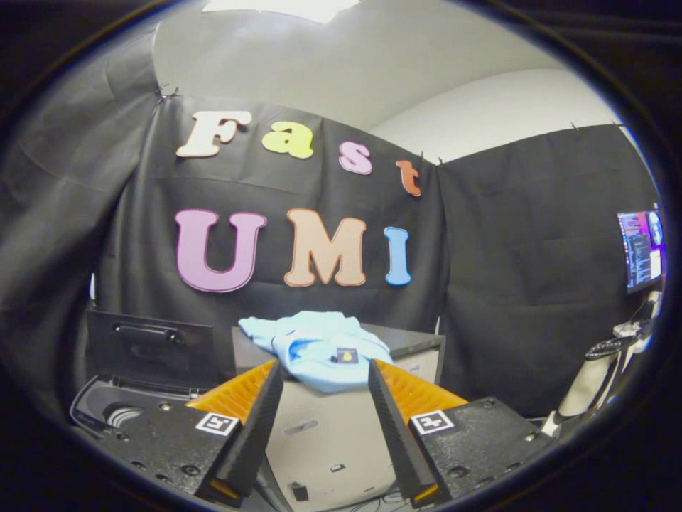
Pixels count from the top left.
How distant is the dark handle at (147, 334) from the pale cabinet at (327, 434) (millimeters)? 431
depth from camera for the pale cabinet at (327, 434)
Use millimeters. 265
The light blue garment at (320, 345) is how far from the spot at (244, 355) (millimeters)? 107
